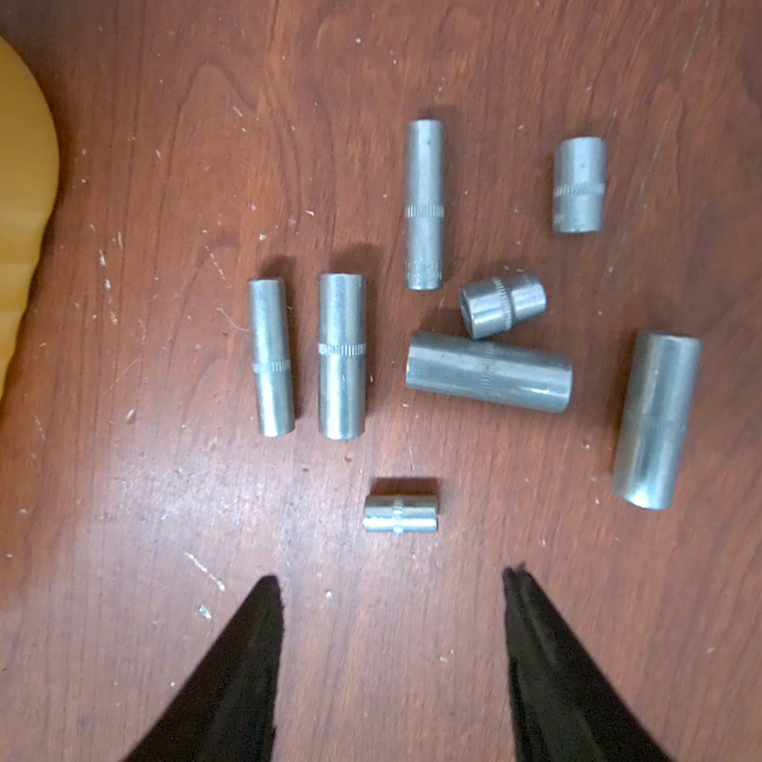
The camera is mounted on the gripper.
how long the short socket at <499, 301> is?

24 mm

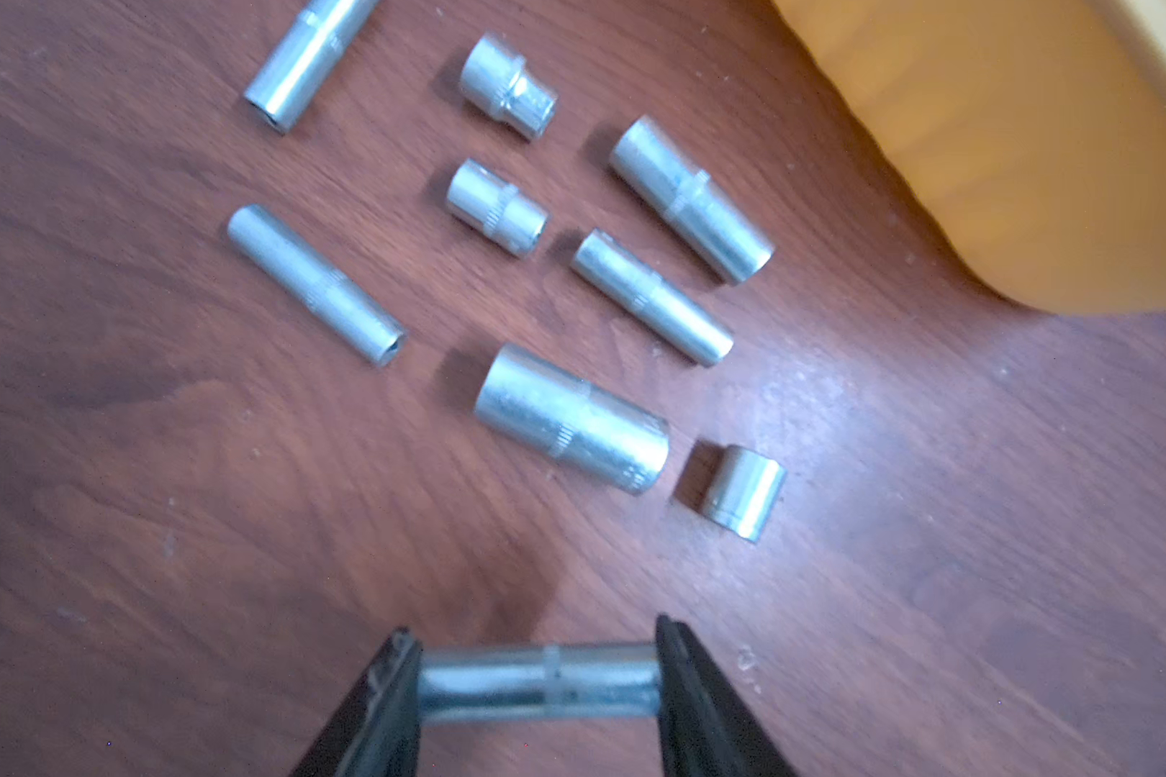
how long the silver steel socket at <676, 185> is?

48 mm

